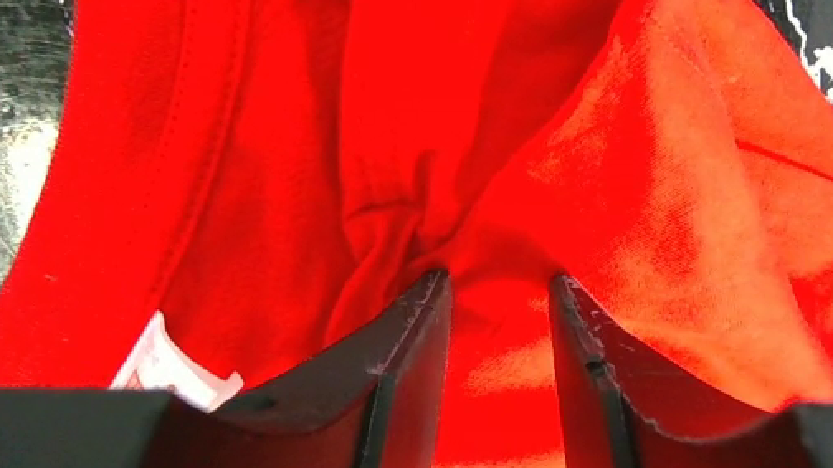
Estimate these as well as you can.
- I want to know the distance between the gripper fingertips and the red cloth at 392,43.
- 6.0 cm from the fingertips.
